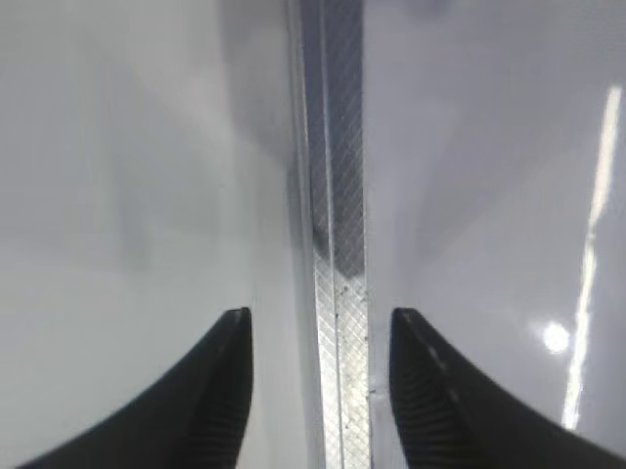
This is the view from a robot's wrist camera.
- Give the depth of point [329, 317] relative to the camera. I need it in centimeters.
= 15.7
- At what distance from the camera does point [241, 393] appear, in centimeters?
= 10.3
- between point [20, 245] and point [517, 210] which is further from camera
= point [517, 210]
- Measure how far point [329, 317] and point [20, 245] are from each other. I need it in centimeters.
= 9.2
- Estimate depth: point [407, 268]. I need it in centimeters.
= 15.4
- How far is point [68, 310] from where the picture was taken, in centimeters?
= 14.1
